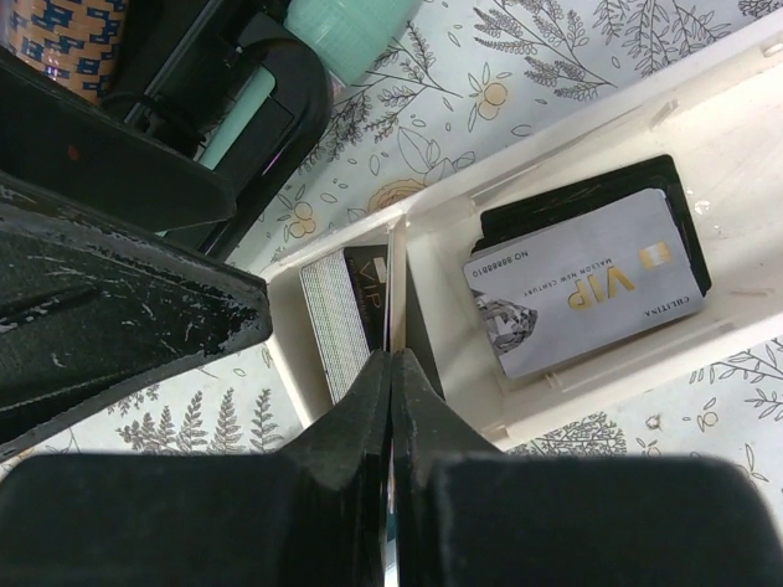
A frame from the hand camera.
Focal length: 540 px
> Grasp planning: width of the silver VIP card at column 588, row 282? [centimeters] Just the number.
5.4
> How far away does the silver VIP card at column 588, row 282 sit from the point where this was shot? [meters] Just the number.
0.225
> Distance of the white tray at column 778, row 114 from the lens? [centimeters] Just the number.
22.4
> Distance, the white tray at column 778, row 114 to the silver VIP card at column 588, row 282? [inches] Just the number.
4.2
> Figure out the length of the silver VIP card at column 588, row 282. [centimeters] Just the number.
8.7
